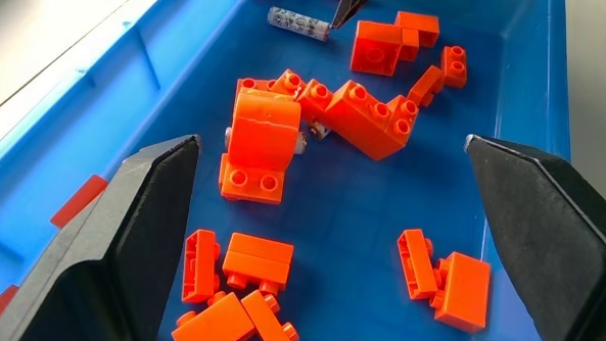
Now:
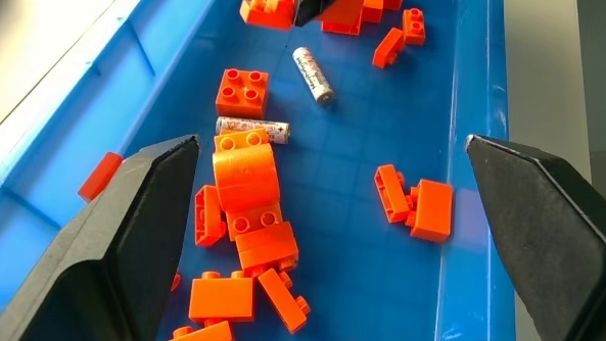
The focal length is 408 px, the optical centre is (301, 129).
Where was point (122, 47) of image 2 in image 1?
[124, 56]
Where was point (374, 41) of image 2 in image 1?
[409, 77]
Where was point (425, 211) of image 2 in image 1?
[456, 293]
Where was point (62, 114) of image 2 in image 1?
[42, 129]
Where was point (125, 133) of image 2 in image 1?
[116, 152]
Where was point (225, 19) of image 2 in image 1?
[246, 34]
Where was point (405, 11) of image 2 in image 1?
[445, 49]
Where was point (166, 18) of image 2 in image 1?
[180, 27]
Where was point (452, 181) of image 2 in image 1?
[487, 257]
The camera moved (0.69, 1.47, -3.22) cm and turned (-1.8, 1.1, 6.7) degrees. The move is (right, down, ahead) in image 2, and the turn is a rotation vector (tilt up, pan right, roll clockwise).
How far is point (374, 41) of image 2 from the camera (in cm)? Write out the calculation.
Same point in image 1: (409, 77)
Lens distortion: small
Without the rotation = (409, 77) rotated by (1.8, -1.1, -6.7) degrees = (394, 52)
Disparity in x = 394 - 374 = 20 px
Pixels from centre = 394 - 301 = 93 px
Depth = (focal length * move right - pixels from centre * move ahead) / disparity = (408 * 0.69 - 93 * (-3.22)) / 20 = (281.52 - (-299.46)) / 20 = 580.98 / 20 = 29.0 cm
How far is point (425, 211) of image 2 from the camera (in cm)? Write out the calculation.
Same point in image 1: (456, 293)
Lens distortion: small
Without the rotation = (456, 293) rotated by (1.8, -1.1, -6.7) degrees = (462, 259)
Disparity in y = 259 - 211 = 48 px
Pixels from centre = 259 - 129 = 130 px
Depth = (focal length * move down - pixels from centre * move ahead) / disparity = (408 * 1.47 - 130 * (-3.22)) / 48 = (599.76 - (-418.6)) / 48 = 1018.36 / 48 = 21.2 cm
